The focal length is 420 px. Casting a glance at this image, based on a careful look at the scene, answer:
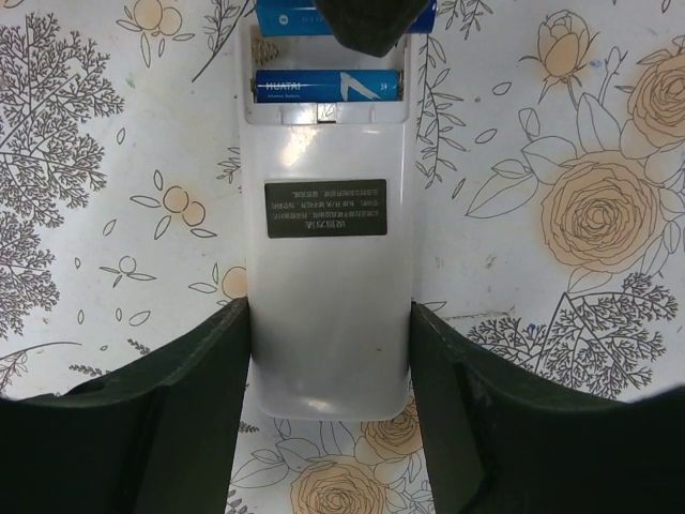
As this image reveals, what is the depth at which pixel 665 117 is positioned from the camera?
0.439ft

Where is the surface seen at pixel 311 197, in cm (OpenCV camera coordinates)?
(-0.7, -1.9, 12.6)

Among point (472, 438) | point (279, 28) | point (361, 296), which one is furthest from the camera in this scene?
point (361, 296)

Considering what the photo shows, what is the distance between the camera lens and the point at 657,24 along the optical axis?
0.128 m

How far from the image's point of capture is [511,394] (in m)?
0.070

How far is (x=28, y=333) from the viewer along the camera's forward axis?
163mm

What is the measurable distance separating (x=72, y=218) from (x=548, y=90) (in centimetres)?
17.0

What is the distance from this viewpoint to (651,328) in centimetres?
14.8

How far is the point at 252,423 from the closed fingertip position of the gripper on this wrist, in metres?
0.058

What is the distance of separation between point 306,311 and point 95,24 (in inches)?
4.63

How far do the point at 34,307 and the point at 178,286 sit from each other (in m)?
0.059

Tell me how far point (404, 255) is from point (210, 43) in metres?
0.094

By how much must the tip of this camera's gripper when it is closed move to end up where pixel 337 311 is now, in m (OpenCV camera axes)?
(0.002, -0.002, -0.016)

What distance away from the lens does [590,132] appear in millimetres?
136

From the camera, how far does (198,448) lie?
0.090 m

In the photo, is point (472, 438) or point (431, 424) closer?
point (472, 438)

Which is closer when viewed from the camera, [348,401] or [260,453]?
[348,401]

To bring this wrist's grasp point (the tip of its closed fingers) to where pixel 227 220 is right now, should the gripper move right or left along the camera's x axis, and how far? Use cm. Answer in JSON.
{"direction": "left", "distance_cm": 3.6}

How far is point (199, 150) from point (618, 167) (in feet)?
0.462

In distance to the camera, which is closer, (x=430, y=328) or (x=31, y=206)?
(x=430, y=328)

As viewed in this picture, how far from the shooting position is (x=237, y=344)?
4.84 inches

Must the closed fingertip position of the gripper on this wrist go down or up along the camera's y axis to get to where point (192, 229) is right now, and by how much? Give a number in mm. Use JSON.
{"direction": "up", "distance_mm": 29}

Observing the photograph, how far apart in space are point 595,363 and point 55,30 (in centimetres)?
22.1

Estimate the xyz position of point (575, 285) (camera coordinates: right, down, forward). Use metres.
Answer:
(0.085, 0.009, 0.147)

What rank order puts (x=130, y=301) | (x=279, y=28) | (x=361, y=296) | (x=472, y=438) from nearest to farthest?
1. (x=472, y=438)
2. (x=279, y=28)
3. (x=361, y=296)
4. (x=130, y=301)

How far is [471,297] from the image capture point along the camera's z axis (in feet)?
0.491

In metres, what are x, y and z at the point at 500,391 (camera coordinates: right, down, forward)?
(0.029, 0.023, 0.072)
